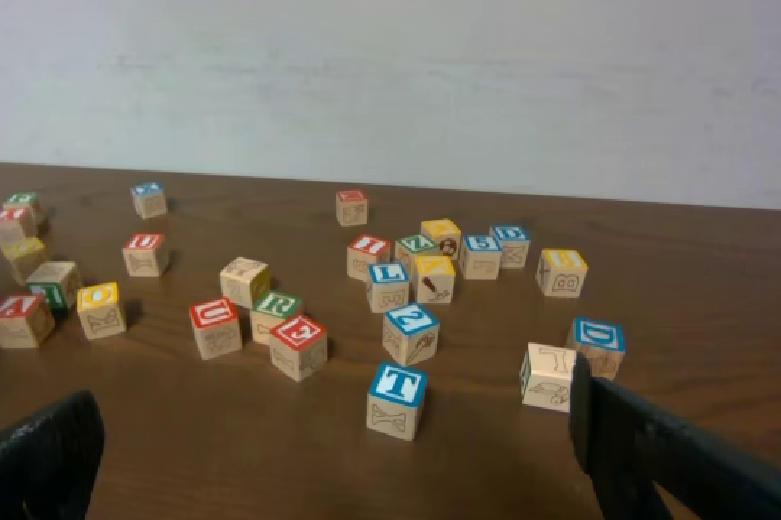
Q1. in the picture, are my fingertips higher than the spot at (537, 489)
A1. yes

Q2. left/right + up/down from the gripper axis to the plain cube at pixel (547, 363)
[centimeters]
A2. right 13.8, down 11.3

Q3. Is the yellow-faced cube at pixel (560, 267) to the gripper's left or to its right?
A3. right

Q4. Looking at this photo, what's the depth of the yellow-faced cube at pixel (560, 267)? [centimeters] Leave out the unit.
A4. 39.5

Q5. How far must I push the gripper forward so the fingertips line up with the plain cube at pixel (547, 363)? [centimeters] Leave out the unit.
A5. 17.2

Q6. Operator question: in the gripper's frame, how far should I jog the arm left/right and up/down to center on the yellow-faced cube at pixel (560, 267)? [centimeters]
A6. right 19.3, down 10.0

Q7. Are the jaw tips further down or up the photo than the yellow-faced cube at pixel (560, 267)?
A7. down

